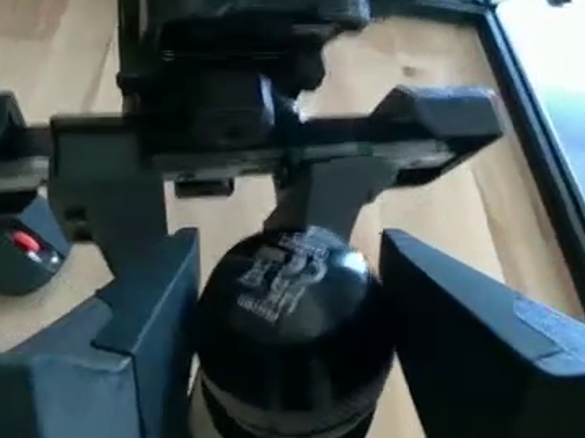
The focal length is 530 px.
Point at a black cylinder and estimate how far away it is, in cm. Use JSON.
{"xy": [294, 341], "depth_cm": 8.1}
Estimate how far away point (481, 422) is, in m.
0.069
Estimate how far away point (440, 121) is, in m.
0.161
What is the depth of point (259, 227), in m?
0.362
